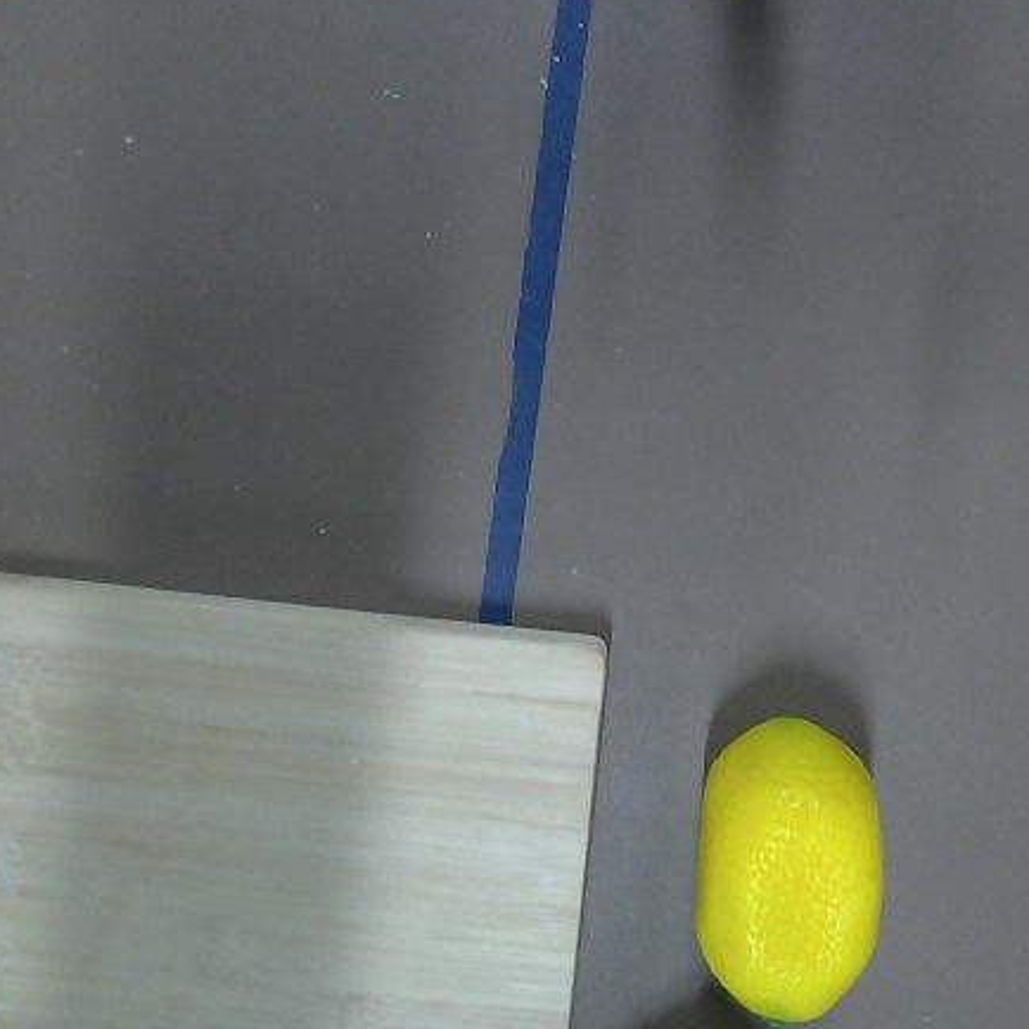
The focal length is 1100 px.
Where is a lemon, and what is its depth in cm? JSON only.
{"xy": [790, 852], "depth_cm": 29.8}
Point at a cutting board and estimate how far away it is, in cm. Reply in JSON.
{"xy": [200, 809], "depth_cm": 32.3}
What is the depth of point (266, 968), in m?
0.33
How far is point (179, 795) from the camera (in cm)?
32.3
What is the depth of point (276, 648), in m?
0.32
